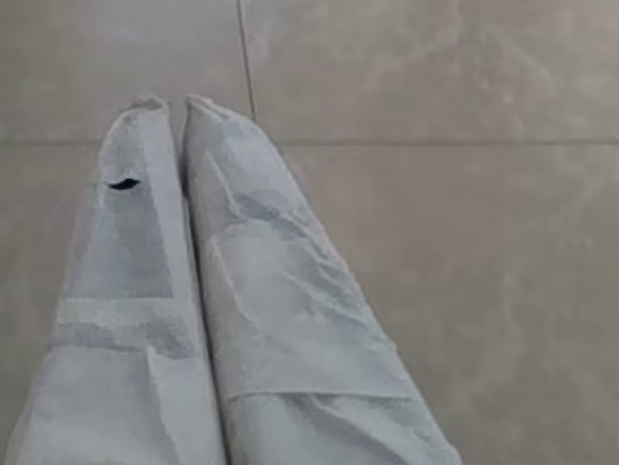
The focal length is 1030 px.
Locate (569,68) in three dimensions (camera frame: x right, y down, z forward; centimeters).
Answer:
(30.6, -20.1, 134.4)

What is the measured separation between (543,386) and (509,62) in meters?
0.506

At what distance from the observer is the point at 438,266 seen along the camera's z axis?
1.069 m

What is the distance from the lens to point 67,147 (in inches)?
44.51

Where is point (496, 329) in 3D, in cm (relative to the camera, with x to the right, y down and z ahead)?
(16.6, 8.9, 102.0)

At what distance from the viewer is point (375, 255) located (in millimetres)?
1068

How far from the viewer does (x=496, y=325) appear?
40.27 inches

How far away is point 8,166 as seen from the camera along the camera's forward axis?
3.599ft

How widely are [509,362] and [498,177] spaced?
256mm

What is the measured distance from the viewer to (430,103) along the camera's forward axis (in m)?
1.267

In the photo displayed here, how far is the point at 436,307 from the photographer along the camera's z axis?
40.56 inches

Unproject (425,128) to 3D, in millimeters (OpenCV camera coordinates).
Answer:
(125, -119, 1230)

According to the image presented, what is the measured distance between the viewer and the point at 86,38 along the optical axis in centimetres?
129.0

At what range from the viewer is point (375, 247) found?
1076mm

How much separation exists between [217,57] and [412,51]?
246 mm
